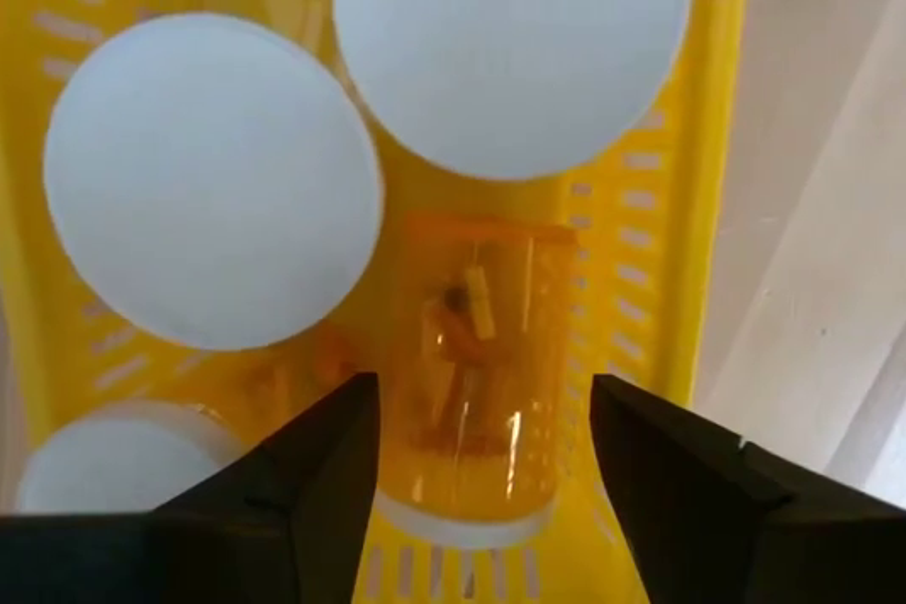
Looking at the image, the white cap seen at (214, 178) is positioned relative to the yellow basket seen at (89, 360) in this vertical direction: up.
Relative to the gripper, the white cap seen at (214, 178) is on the left.
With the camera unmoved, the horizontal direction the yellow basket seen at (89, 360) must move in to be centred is right.
